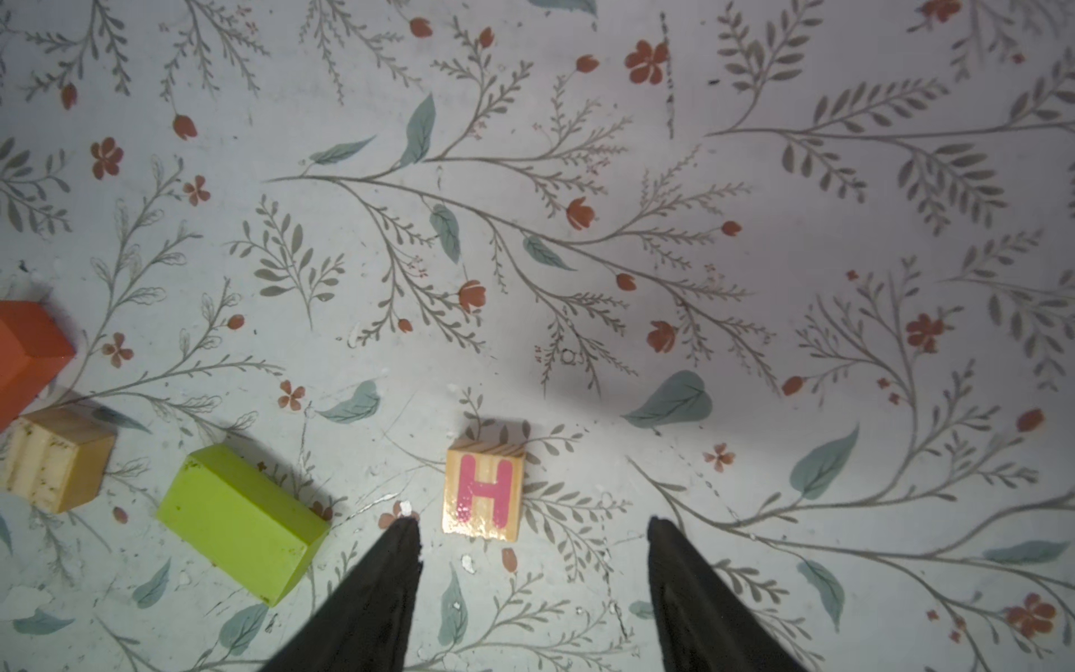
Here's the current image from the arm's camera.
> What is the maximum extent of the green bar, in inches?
around 2.5 in
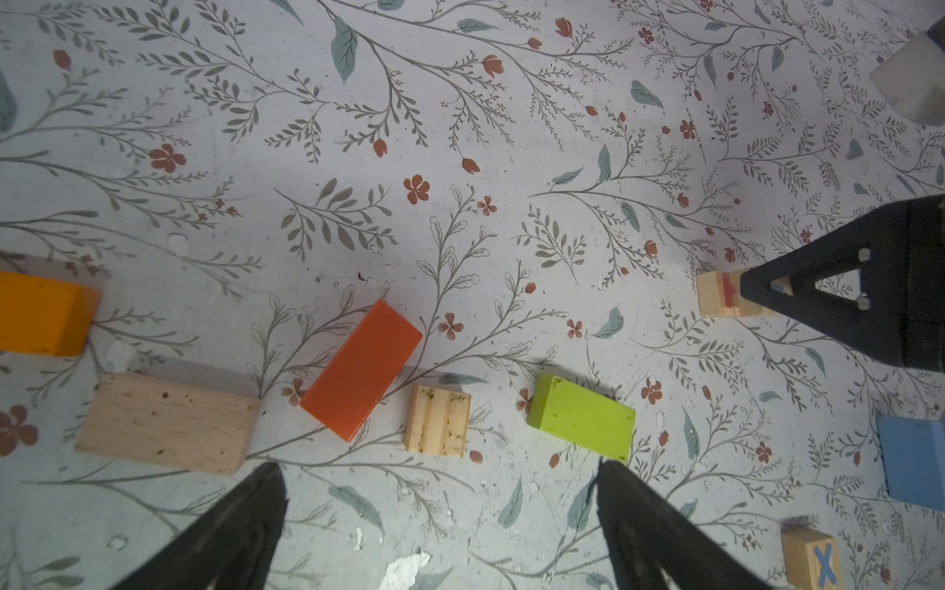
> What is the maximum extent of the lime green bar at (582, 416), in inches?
around 2.5 in
